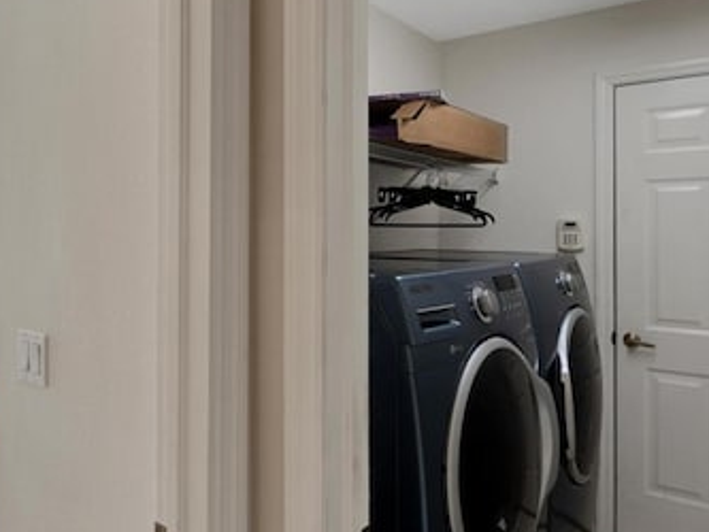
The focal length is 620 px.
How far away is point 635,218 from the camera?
9.65ft

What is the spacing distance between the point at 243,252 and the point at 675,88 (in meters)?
2.56

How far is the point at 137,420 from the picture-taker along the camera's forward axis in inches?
39.1

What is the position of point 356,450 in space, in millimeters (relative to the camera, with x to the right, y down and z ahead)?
(-6, 259, 913)

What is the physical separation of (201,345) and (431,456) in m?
0.55

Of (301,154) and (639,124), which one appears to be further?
(639,124)

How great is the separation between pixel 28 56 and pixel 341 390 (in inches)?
35.8

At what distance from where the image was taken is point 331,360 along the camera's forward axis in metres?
0.88

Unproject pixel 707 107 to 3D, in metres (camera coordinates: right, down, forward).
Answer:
(1.41, -0.66, 2.78)

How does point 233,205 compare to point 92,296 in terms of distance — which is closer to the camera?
point 233,205

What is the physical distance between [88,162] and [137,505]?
0.59 metres

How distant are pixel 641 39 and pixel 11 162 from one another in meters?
2.67

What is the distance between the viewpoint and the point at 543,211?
3.10 m

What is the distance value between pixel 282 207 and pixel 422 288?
47 cm

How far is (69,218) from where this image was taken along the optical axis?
3.52ft

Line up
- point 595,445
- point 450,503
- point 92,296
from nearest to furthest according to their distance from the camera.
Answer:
1. point 92,296
2. point 450,503
3. point 595,445

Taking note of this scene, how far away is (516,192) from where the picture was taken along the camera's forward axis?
3.16 m

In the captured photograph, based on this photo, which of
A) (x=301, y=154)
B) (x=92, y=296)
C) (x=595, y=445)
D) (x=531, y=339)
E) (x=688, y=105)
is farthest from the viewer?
(x=688, y=105)

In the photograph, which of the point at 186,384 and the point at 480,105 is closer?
the point at 186,384

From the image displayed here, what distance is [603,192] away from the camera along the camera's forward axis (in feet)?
9.77

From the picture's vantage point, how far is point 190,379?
0.86 m

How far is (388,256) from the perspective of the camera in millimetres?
1993

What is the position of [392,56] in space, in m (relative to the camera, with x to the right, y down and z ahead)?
(0.16, -0.96, 2.80)
